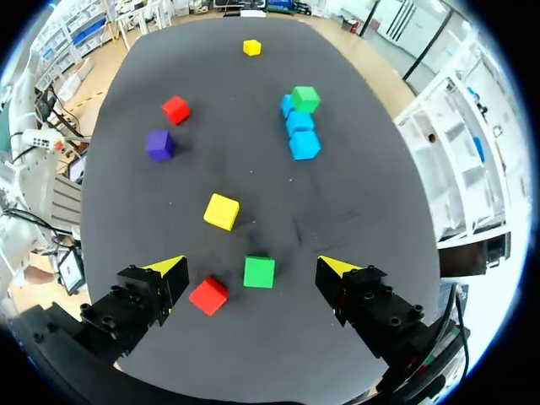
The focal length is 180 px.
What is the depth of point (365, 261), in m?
0.214
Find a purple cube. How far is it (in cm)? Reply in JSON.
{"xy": [160, 145], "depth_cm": 19.9}
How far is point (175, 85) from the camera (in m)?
0.270
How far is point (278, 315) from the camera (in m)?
0.184
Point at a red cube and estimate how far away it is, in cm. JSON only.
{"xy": [211, 294], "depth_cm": 15.8}
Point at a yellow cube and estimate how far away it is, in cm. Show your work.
Location: (222, 210)
Edge pixels: (216, 226), (227, 197)
Apparent size = √((227 − 216)² + (226 − 197)²) = 31 px
True size ≈ 3.2 cm
Distance = focal length × true size ÷ apparent size = 180 × 3.2 ÷ 31 = 18.6 cm
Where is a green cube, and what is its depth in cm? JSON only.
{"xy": [257, 269], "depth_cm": 17.1}
